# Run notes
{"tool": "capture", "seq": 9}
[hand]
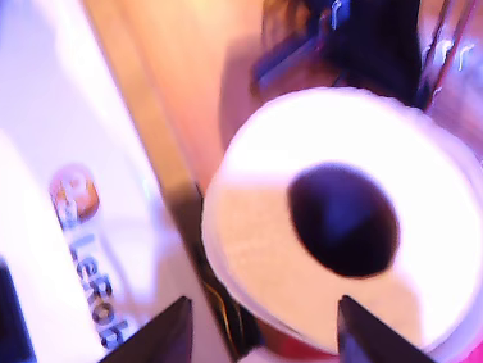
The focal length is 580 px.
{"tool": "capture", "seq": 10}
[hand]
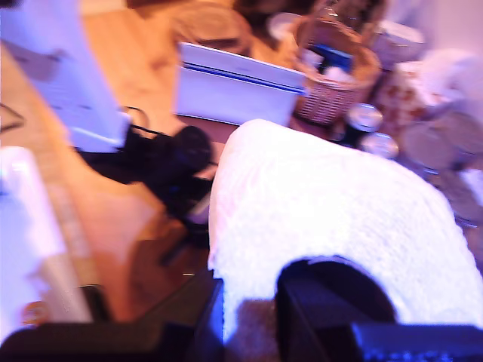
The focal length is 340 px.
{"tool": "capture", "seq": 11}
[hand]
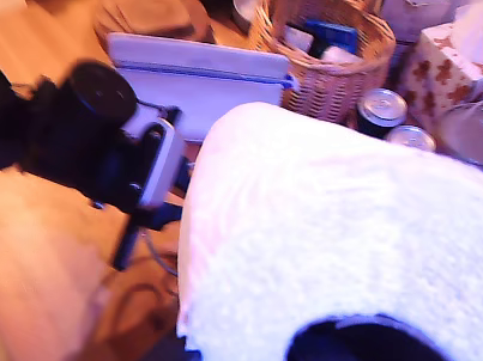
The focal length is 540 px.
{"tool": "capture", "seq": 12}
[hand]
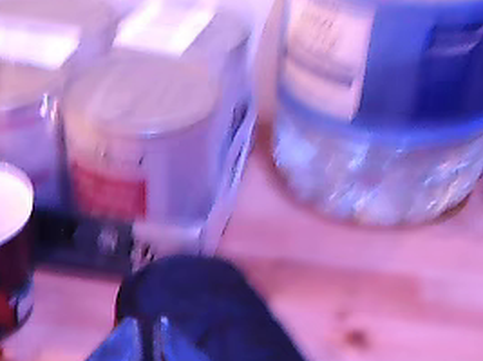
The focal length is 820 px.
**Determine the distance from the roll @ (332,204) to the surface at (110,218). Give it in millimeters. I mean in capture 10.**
526

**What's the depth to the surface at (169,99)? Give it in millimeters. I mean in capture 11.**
714

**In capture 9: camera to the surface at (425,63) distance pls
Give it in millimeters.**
391

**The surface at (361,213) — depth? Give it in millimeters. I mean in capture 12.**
594

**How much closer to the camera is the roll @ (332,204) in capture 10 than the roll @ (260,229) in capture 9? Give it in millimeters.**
113

